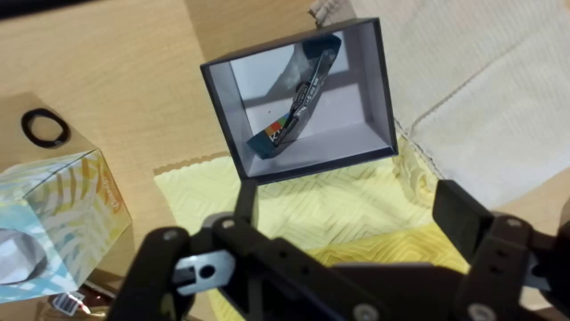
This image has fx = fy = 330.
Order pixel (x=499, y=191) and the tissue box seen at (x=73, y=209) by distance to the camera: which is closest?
the tissue box seen at (x=73, y=209)
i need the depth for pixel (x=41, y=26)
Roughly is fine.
approximately 358 mm
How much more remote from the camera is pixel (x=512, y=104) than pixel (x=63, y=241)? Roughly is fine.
approximately 62 mm
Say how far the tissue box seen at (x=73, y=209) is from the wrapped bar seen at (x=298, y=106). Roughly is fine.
approximately 261 mm
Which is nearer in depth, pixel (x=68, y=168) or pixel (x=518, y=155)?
pixel (x=68, y=168)
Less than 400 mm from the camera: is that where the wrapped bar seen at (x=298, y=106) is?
yep
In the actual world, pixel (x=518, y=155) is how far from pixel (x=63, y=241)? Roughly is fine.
approximately 527 mm
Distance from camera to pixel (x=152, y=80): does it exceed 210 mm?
yep
